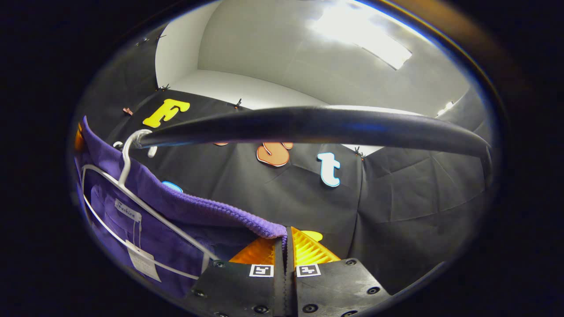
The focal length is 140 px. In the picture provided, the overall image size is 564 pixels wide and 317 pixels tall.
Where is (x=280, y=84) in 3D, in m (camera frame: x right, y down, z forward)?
(-0.035, -1.080, 1.489)

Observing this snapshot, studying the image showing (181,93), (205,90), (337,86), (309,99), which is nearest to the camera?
(181,93)

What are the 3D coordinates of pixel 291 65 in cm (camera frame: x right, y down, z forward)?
(9.2, -117.0, 117.2)

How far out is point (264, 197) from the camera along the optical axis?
2.331 feet

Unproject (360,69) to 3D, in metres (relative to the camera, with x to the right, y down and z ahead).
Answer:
(0.786, -1.064, 0.975)

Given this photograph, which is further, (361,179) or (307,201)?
(361,179)

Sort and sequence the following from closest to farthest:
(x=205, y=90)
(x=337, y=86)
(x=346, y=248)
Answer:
1. (x=346, y=248)
2. (x=205, y=90)
3. (x=337, y=86)

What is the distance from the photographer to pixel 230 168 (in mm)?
715

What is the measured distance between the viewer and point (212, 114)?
0.846m

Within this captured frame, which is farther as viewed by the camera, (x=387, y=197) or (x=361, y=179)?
(x=361, y=179)

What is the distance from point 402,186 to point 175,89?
79.51 inches

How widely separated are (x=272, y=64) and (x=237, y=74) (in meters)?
0.488

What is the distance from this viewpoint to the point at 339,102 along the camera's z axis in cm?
156.9

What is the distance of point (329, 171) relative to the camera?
94.6 cm

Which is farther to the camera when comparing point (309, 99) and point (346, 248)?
point (309, 99)

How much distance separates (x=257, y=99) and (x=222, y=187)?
107.3 centimetres

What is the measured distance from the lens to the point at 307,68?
117.4 centimetres

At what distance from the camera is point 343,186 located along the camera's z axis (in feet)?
3.054

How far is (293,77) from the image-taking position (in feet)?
4.420

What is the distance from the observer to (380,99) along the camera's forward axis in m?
1.255

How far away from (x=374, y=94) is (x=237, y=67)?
5.479 ft

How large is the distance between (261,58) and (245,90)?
1.515 feet

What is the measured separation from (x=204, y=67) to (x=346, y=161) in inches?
82.27
